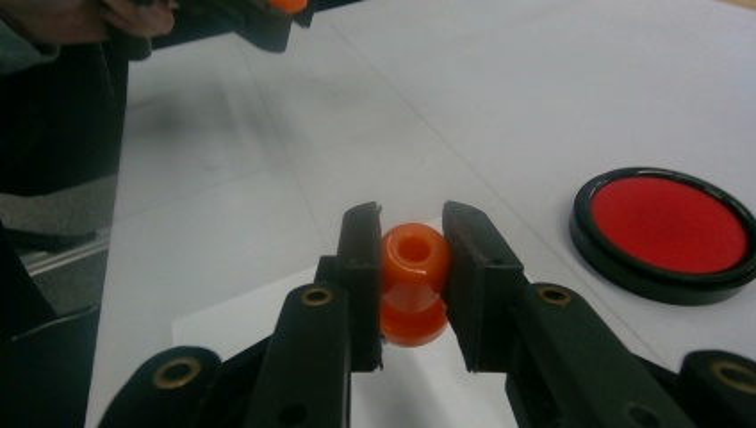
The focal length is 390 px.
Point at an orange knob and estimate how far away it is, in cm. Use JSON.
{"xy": [412, 245], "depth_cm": 8.4}
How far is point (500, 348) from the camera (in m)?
0.073
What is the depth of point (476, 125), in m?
0.246
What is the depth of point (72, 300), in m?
1.015
